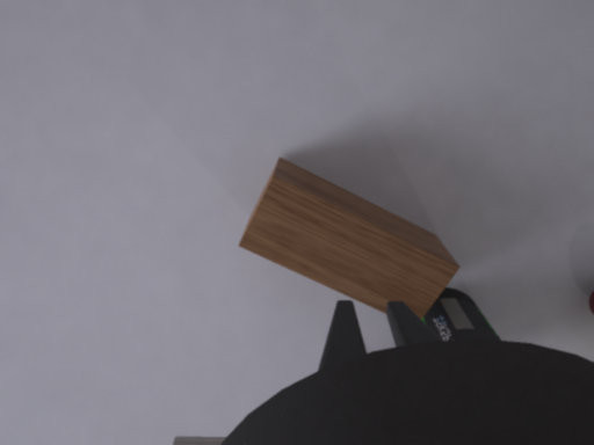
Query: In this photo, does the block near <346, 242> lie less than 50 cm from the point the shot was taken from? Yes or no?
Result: Yes
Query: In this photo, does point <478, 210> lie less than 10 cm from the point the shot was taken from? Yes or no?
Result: No
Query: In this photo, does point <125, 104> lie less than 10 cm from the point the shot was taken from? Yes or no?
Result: No
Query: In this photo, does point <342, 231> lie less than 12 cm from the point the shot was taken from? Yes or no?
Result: No
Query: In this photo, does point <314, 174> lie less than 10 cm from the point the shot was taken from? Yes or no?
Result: No
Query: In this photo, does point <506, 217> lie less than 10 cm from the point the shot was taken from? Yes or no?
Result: No
